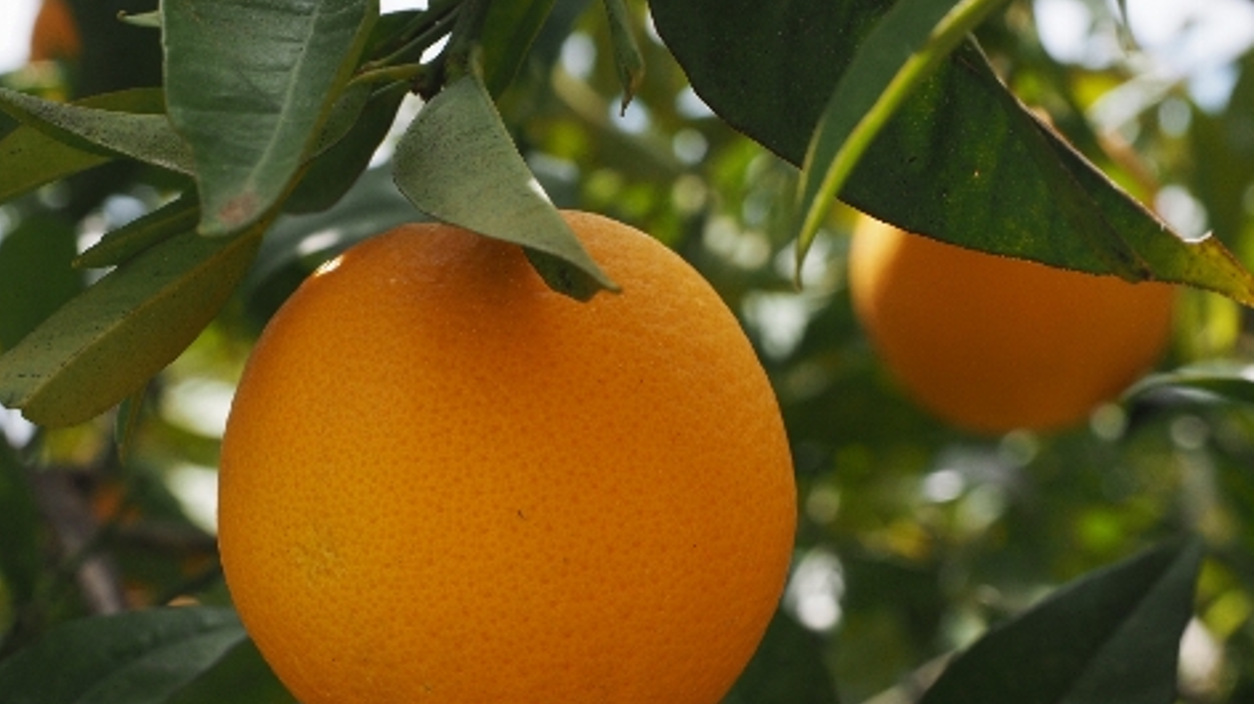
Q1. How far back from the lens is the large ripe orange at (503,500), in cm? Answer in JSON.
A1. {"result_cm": 33.5}

